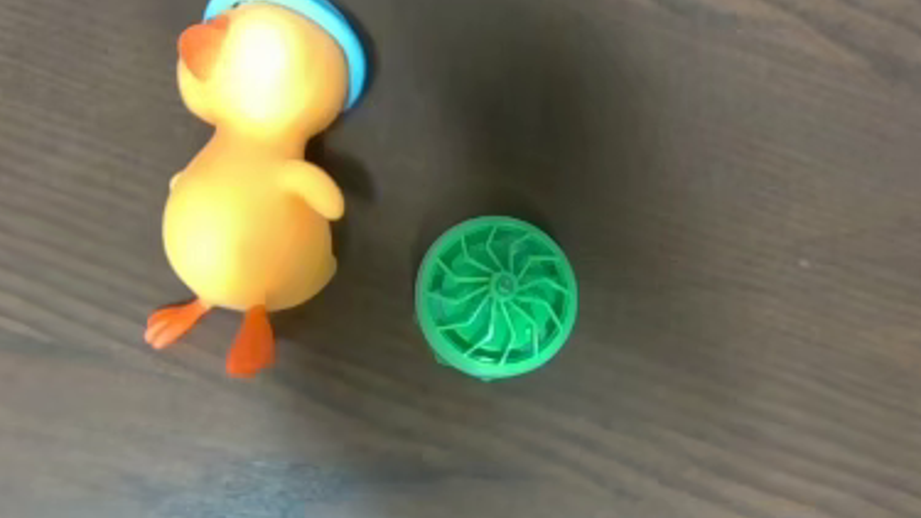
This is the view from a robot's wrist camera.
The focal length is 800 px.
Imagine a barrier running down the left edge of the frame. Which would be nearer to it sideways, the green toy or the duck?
The duck.

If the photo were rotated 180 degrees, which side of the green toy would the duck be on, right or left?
Right.

